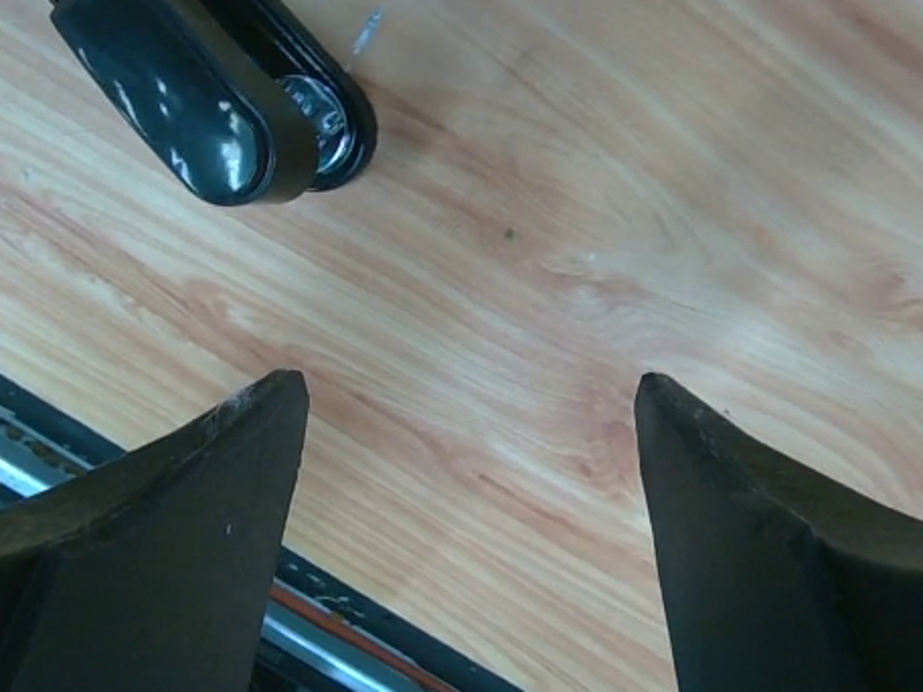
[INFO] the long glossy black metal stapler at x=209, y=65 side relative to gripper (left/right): left
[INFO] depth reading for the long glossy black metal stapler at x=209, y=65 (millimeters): 176
